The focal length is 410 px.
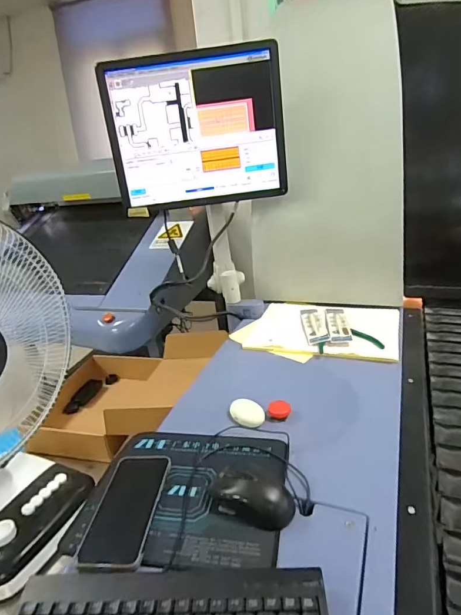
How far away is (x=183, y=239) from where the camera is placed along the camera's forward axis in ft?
6.235

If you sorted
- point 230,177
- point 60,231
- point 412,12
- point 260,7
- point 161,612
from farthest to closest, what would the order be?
1. point 60,231
2. point 260,7
3. point 412,12
4. point 230,177
5. point 161,612

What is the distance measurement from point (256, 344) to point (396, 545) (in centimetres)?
49.0

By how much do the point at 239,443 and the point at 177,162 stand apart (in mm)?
620

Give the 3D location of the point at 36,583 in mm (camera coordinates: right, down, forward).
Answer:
(-197, 279, 415)

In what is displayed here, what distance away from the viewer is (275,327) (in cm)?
94.7

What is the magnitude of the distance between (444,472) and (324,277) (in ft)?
2.108

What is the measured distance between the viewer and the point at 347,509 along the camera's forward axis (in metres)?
0.490

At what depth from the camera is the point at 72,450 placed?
1.094m

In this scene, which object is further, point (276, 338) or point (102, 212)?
point (102, 212)

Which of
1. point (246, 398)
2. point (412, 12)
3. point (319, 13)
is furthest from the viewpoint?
point (319, 13)

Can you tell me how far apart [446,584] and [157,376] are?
3.362ft

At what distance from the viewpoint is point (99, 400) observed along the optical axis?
128.8cm

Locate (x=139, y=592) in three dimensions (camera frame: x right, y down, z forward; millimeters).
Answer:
(-88, 275, 395)

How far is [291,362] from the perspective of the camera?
815 millimetres

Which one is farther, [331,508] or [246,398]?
[246,398]

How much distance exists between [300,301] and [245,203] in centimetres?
30.3

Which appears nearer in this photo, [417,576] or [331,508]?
[417,576]

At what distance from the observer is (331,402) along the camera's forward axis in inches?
27.65

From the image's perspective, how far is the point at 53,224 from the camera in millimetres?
2404

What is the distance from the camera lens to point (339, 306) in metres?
1.032

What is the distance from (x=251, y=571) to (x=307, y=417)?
303 millimetres

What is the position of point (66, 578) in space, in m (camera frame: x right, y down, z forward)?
(-0.167, 0.274, 0.415)
